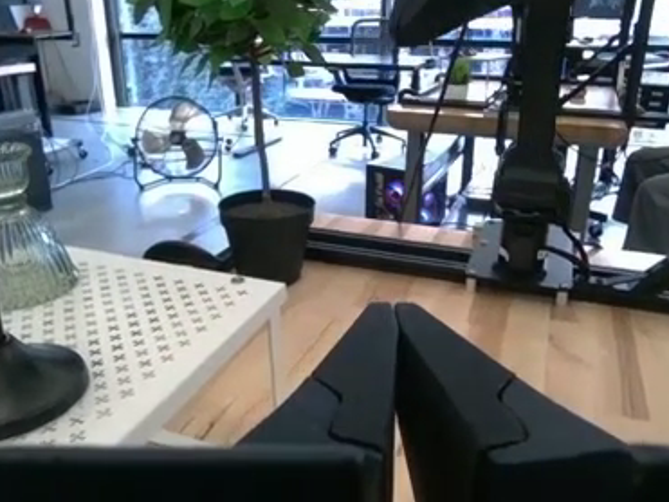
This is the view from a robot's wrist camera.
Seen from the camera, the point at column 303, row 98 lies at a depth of 5031 millimetres.
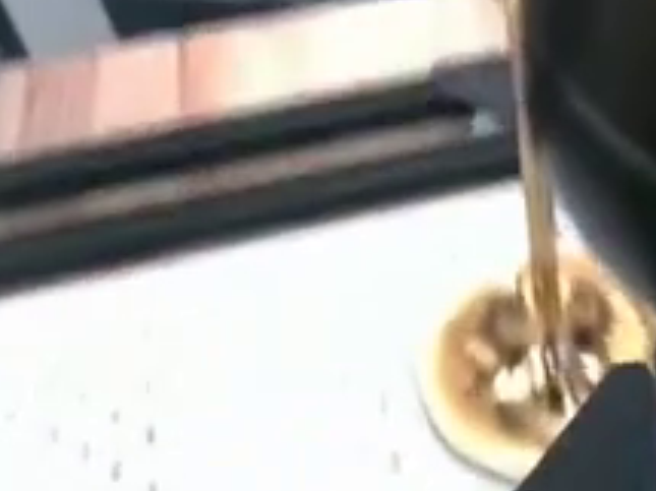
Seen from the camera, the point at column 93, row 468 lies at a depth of 252 millimetres.
